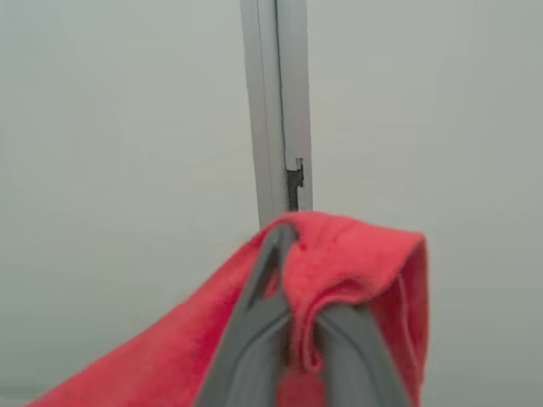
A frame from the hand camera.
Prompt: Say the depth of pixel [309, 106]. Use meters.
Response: Around 0.498 m.

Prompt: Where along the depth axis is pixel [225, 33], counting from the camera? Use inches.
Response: Around 19.6 in.

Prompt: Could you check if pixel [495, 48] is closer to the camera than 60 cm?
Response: Yep.

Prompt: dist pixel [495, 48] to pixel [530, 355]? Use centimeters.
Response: Around 35.0 cm.

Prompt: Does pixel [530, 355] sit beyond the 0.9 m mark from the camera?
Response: Nope.

